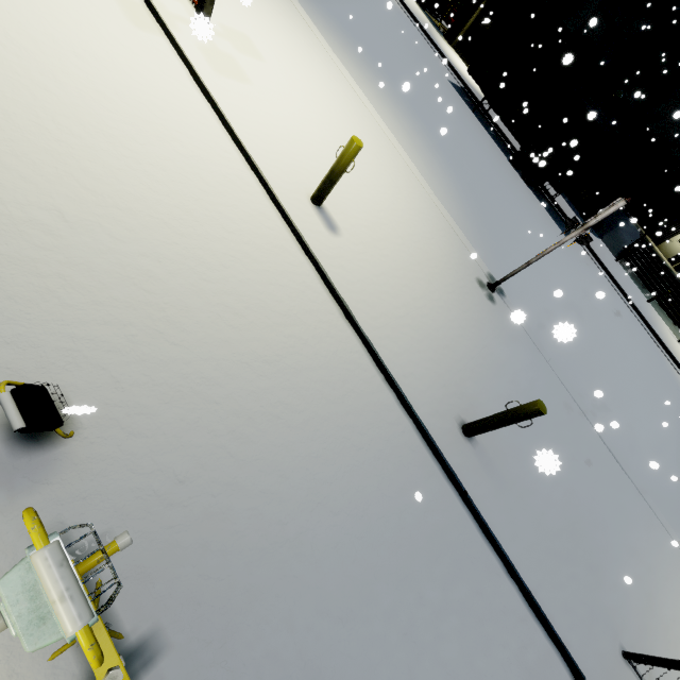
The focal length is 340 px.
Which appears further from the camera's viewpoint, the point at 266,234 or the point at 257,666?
the point at 266,234

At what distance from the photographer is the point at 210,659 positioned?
2422 mm

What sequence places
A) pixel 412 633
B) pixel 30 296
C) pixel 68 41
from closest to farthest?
pixel 30 296 → pixel 412 633 → pixel 68 41

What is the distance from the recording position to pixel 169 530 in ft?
8.63

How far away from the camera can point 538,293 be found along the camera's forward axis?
10.9 meters

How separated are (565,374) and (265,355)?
8.64 meters

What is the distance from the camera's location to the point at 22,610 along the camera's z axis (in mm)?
1021

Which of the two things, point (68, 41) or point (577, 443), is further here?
point (577, 443)

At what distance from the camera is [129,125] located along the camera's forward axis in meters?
4.25

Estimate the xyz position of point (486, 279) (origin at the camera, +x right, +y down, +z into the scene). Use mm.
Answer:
(3521, -1447, 8195)

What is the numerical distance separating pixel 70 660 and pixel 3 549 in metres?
0.79

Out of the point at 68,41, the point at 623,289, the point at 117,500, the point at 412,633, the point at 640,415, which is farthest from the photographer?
the point at 623,289

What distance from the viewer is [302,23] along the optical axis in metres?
9.09

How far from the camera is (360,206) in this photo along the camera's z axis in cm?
634

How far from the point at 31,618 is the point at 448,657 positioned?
3.95 meters

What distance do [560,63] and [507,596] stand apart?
29179 mm

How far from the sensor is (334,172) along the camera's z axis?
505 cm

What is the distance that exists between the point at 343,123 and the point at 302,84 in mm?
1155

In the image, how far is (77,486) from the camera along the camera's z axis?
2436 mm

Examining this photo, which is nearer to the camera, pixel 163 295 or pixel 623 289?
pixel 163 295

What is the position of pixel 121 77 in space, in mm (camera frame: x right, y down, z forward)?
(-2935, -3535, 4570)

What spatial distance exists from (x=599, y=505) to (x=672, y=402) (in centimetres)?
1231

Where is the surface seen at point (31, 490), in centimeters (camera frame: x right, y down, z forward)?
(-209, 102, 230)
